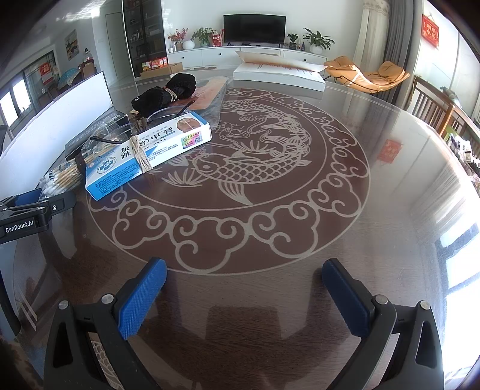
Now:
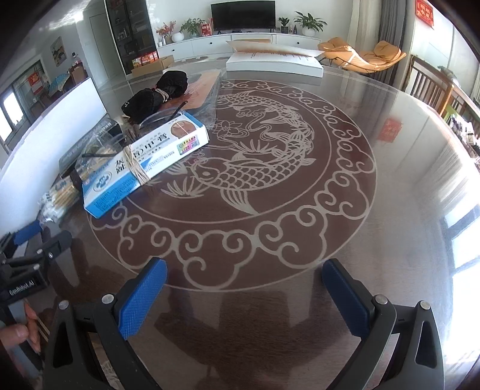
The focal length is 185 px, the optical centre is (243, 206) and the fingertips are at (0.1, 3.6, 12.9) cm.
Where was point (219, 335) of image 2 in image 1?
[204, 319]
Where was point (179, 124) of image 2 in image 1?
[185, 120]
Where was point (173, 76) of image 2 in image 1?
[183, 79]
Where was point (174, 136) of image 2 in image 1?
[180, 131]
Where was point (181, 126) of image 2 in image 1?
[187, 122]
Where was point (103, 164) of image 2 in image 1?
[108, 150]
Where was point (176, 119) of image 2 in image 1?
[183, 116]
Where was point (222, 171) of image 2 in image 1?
[222, 165]
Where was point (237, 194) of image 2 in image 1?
[234, 186]
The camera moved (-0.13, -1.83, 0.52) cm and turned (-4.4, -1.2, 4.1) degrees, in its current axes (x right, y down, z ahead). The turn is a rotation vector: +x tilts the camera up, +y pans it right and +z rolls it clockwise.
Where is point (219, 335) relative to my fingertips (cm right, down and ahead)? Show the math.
Same point in image 1: (204, 319)
Lens distortion: too large to triangulate
Depth by eye ≈ 9.5 cm
Right of the camera ≈ -1.5 cm
Down from the camera ≈ 8.1 cm
From the fingertips = (right, down, depth) − fingertips = (-1.5, 8.1, 9.5) − (0.1, 3.6, 12.9) = (-1.6, 4.5, -3.4) cm
Between the fingers? no
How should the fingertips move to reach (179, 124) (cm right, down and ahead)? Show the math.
Same point in image 1: (185, 120)
Lens distortion: large, but it has little effect on this depth
Corrected for the turn = (185, 120) rotated by (4.4, 1.2, -4.1) degrees = (180, 107)
Shift in y = 107 − 124 = -17 px
Pixels from centre = 107 − 206 = -99 px
Depth = (focal length × move down − pixels from centre × move ahead) ÷ shift = (185 × (-1.83) − (-99) × 0.52) ÷ (-17) = (-338.55 − (-51.48)) ÷ (-17) = -287.07 ÷ (-17) = 16.9 cm
Right of the camera ≈ -6.6 cm
Down from the camera ≈ -8.4 cm
From the fingertips = (right, down, depth) − fingertips = (-6.6, -8.4, 16.9) − (0.1, 3.6, 12.9) = (-6.7, -12.0, 4.0) cm
Between the fingers? no
